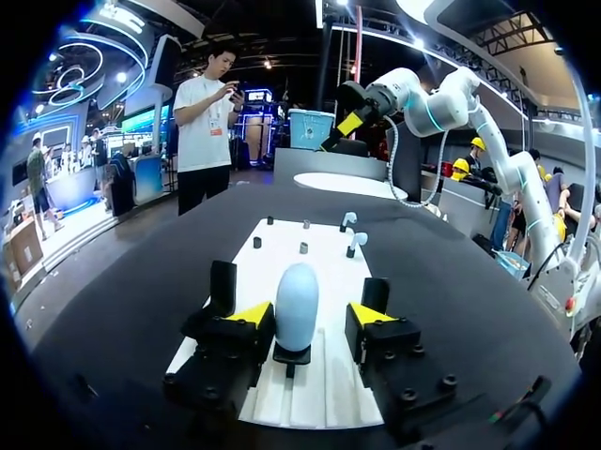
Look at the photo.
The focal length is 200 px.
(1) Tell me the distance from the viewpoint to the white board at (324, 272). Use cm.
Solution: 21.0cm
(2) Estimate the distance from the camera to the pale blue earbud case at (297, 302). Use cm.
Solution: 9.0cm
(3) Report the depth value at point (336, 347). Use cm.
Solution: 12.0cm
(4) How far from the camera would you say point (226, 265) is, in cm?
Solution: 13.2cm
(5) depth of point (191, 276)
Use cm.
Solution: 17.8cm
